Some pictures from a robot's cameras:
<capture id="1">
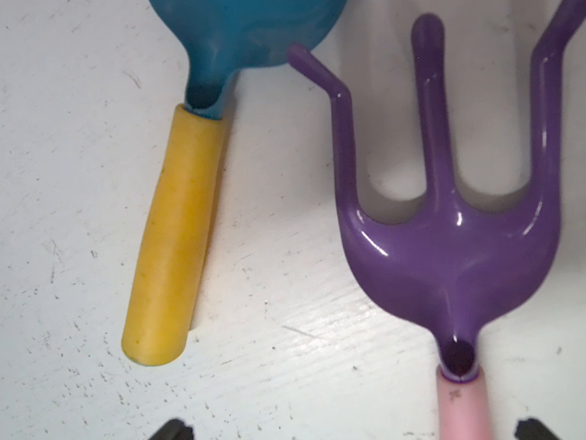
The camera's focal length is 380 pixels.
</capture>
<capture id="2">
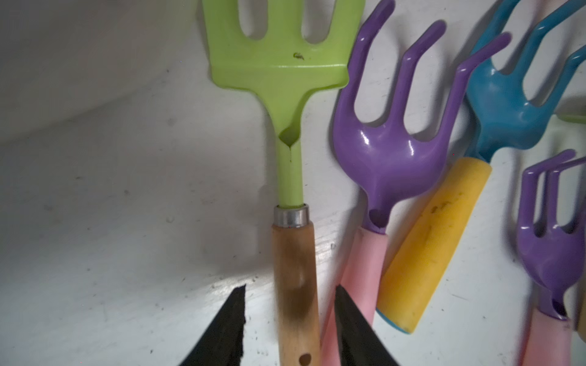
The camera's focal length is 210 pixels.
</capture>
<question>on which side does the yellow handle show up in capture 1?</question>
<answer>left</answer>
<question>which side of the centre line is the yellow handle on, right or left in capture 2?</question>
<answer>right</answer>
